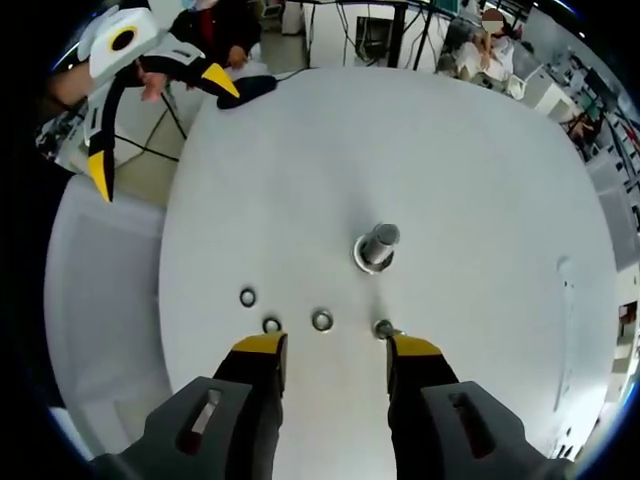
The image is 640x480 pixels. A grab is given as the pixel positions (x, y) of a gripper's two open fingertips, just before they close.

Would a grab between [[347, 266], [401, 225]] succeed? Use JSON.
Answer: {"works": true}

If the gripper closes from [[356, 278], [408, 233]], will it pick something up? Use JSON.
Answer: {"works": true}

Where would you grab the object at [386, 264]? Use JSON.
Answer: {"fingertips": [[356, 234], [399, 261]]}

